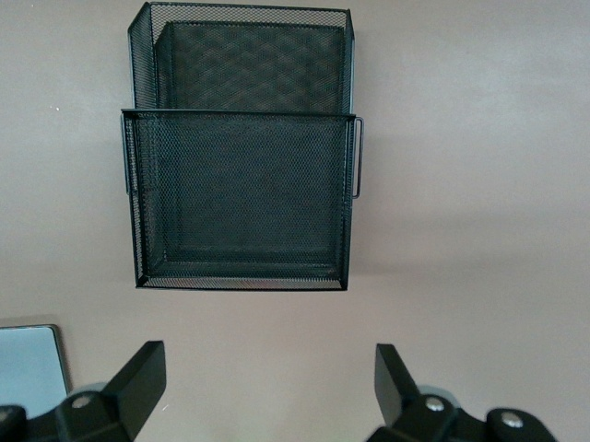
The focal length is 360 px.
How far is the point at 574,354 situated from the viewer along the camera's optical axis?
0.606 m

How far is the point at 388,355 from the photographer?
134 mm

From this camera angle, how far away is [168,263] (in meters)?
0.487

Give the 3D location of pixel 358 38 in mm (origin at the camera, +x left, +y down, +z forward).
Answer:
(-85, -259, 498)

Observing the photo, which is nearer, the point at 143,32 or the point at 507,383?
the point at 143,32

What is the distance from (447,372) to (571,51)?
20.93 inches

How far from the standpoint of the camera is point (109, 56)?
495 millimetres

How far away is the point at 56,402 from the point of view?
0.599m

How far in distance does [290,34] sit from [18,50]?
377 mm

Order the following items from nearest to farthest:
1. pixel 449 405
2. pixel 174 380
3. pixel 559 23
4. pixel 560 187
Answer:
pixel 449 405 → pixel 559 23 → pixel 560 187 → pixel 174 380

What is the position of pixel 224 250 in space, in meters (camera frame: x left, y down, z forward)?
(0.106, 0.041, 0.518)

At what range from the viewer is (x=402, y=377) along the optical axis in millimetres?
120

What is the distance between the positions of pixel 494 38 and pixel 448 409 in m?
0.561

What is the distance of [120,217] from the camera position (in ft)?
1.782

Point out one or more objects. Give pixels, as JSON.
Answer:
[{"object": "black wire-mesh two-tier tray", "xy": [241, 153]}]

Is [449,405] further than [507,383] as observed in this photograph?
No

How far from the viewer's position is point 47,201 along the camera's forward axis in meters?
0.535

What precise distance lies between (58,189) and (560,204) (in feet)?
2.534
